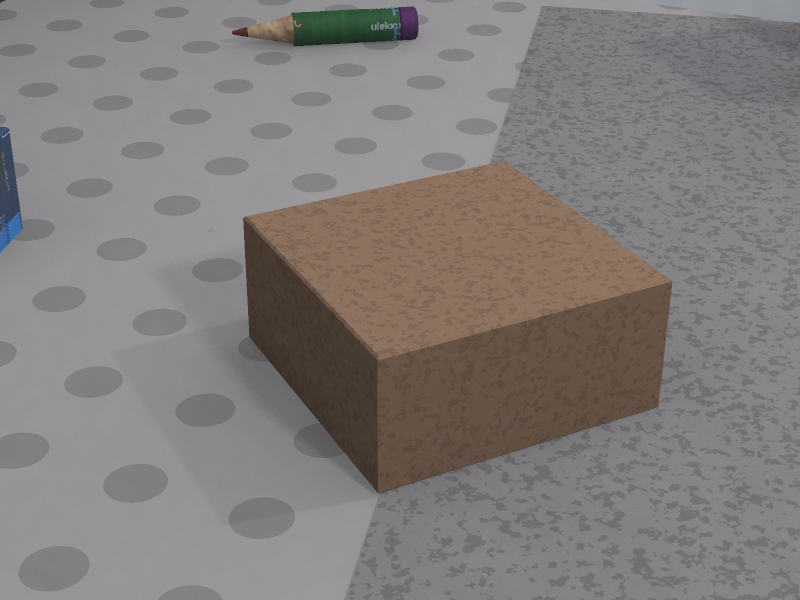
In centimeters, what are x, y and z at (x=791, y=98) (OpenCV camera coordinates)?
(19.2, -9.9, 71.5)

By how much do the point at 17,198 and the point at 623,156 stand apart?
26.4 centimetres

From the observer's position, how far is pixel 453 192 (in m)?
0.507

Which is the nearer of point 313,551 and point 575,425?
point 313,551

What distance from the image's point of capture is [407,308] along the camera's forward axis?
17.20 inches

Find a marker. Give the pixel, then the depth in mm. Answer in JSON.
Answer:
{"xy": [338, 27], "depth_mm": 769}

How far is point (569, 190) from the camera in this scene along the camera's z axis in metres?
0.622

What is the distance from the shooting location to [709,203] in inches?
24.08

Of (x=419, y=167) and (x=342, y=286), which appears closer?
(x=342, y=286)

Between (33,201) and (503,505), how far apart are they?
27.6 cm

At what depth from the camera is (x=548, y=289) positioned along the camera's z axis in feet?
1.468

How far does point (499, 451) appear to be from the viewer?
1.483ft

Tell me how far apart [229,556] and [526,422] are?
10.2 centimetres

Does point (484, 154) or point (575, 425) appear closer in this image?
point (575, 425)

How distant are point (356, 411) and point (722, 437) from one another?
119mm

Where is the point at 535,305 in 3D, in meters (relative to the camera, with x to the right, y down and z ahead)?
(0.041, 0.002, 0.439)

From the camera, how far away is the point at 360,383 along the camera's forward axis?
429 mm

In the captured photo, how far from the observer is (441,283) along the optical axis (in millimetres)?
450
